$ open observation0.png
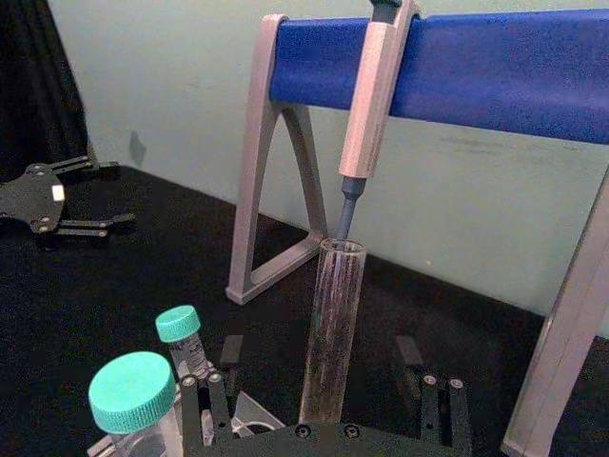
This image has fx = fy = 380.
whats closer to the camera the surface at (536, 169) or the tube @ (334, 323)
The tube @ (334, 323).
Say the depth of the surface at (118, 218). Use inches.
Roughly 12.7 in.
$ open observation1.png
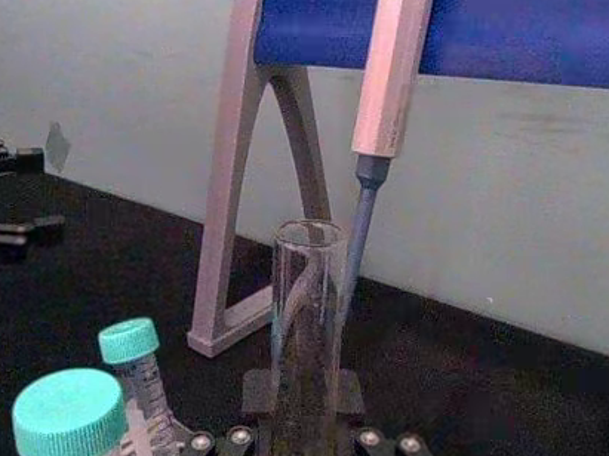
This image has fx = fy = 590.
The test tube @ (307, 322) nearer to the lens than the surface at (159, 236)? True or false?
True.
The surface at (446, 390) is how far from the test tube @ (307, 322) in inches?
Roughly 10.8 in.
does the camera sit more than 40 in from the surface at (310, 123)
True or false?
False.
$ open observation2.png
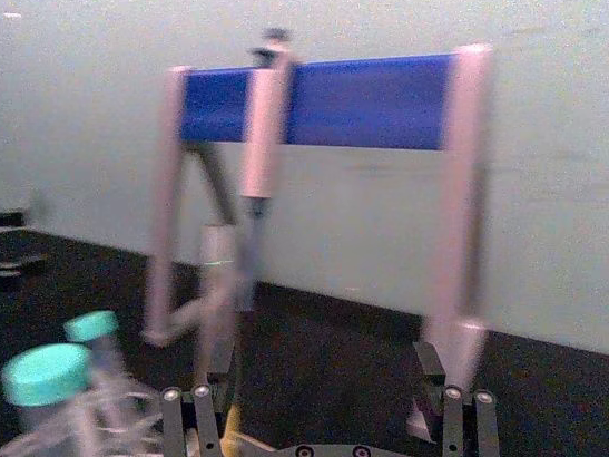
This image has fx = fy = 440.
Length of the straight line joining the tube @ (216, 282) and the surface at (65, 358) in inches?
Roughly 3.3 in.
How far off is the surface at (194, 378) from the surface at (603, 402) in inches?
Roughly 13.3 in.
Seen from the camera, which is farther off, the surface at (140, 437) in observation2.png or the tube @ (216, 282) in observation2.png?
The surface at (140, 437) in observation2.png.
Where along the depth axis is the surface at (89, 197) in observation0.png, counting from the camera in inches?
Roughly 26.2 in.
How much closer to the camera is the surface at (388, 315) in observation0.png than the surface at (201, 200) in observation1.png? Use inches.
10.7 in.
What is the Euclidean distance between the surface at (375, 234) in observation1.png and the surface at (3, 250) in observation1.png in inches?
Roughly 11.6 in.
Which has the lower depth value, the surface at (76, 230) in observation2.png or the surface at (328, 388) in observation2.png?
The surface at (328, 388) in observation2.png.
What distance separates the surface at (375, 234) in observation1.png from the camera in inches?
Roughly 20.1 in.
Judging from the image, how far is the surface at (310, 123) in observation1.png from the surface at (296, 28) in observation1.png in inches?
Roughly 3.8 in.
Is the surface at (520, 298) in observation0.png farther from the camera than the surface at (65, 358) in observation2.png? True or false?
True.
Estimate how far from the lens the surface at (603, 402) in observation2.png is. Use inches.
Roughly 13.6 in.
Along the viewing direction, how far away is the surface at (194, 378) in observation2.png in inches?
Roughly 15.6 in.
